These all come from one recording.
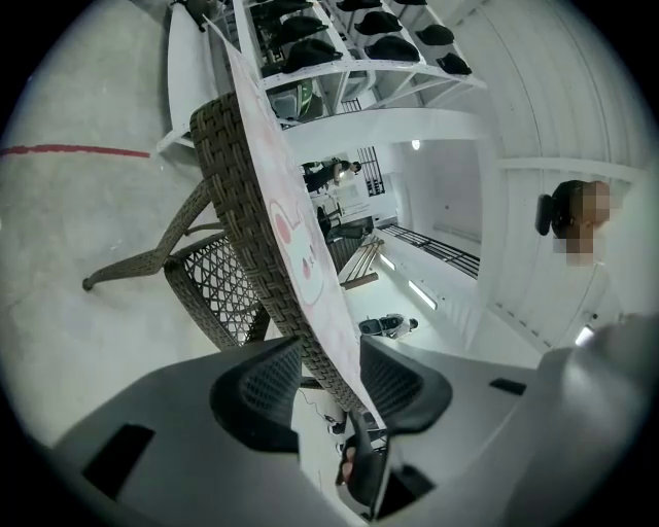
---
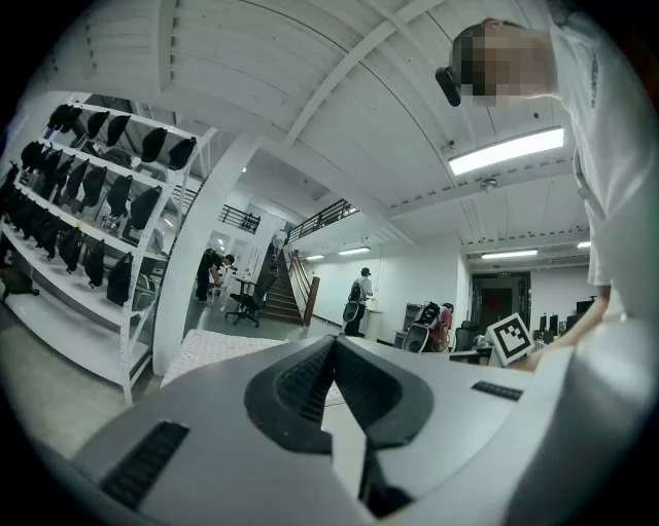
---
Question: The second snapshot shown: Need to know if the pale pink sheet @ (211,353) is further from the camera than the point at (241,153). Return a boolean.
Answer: False

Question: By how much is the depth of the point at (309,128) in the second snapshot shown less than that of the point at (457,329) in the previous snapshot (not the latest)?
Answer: 1.02m

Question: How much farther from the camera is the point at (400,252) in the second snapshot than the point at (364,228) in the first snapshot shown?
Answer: 1.12m

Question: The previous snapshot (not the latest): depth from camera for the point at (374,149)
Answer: 4.79m

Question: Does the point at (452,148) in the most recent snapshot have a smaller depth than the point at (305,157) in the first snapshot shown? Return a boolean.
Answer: False

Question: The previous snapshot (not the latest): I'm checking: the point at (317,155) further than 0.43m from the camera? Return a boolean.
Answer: True

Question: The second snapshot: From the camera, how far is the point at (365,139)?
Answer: 1.50m

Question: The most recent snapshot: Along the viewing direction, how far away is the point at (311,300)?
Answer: 3.56m

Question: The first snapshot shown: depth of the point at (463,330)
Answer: 2.32m

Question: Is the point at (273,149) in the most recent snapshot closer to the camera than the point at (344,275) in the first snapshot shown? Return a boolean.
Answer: True

